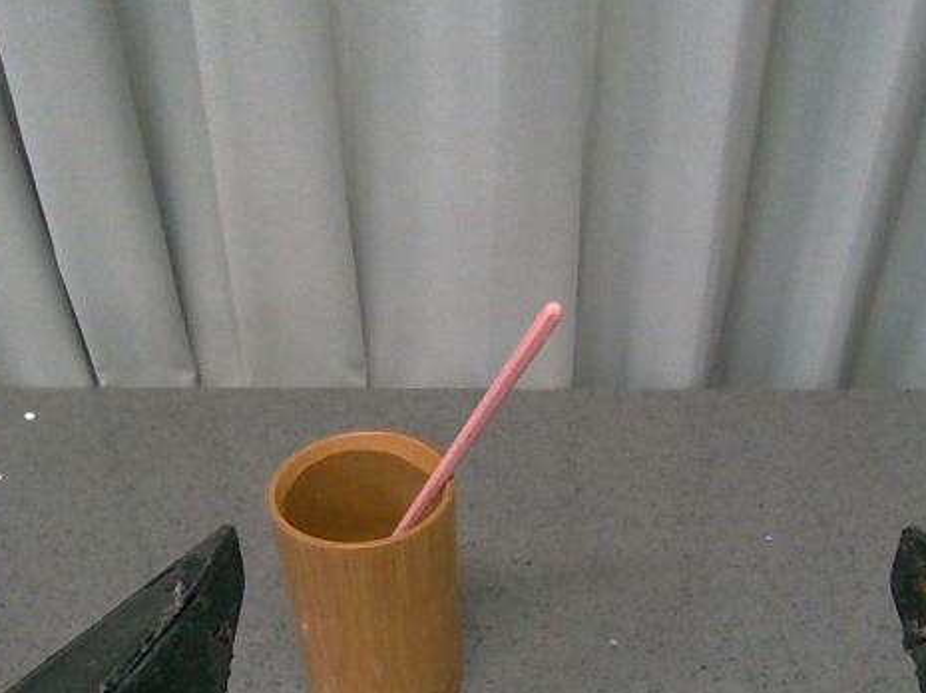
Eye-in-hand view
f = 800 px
- how much do i slide the jaws over and up or down so they're lined up on the holder at (371,588)
Options: left by 6 cm, down by 17 cm | right by 6 cm, down by 17 cm | left by 6 cm, up by 17 cm | right by 6 cm, up by 17 cm
- left by 6 cm, down by 17 cm
- How far forward is the holder at (371,588), measured from the fingertips along where the gripper points?
Options: 16 cm | 29 cm | 9 cm
- 16 cm
